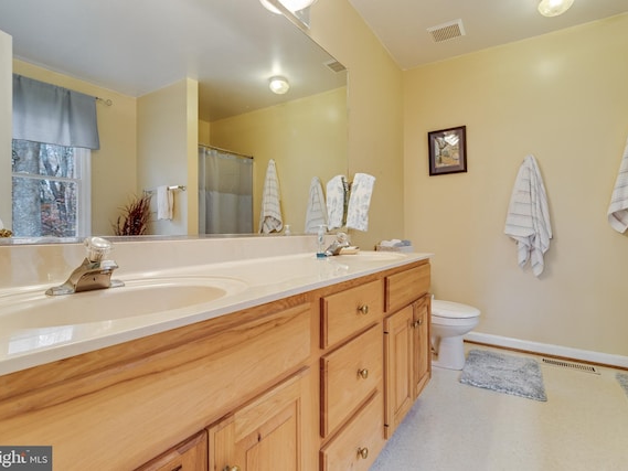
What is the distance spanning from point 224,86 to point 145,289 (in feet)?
2.96

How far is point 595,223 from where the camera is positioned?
2.08 metres

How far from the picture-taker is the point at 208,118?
1213 mm

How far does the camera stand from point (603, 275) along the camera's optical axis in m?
2.07

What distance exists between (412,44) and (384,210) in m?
1.38

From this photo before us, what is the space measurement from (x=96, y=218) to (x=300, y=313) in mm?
660

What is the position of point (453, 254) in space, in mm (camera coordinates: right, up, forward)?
(1250, -168, 2642)

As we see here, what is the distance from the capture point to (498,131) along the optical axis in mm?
2424

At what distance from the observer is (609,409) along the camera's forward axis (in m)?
1.56

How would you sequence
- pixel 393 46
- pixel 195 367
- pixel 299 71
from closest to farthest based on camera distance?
pixel 195 367 → pixel 299 71 → pixel 393 46

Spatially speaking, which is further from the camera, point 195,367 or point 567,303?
point 567,303

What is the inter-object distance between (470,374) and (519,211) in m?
1.27

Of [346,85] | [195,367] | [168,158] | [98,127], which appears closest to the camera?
[195,367]

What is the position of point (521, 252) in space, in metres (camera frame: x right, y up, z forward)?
(1.62, -0.13, 2.28)

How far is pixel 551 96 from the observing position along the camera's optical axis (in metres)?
2.22

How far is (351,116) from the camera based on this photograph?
199cm

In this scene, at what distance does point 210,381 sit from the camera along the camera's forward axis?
1.76 ft

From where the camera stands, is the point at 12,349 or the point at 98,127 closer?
the point at 12,349

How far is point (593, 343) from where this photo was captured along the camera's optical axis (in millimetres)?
2106

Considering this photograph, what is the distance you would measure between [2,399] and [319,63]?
1837 mm

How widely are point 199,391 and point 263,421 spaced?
7.7 inches

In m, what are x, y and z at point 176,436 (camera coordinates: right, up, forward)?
(-0.22, -0.32, 0.49)

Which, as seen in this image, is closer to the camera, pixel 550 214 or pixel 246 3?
pixel 246 3
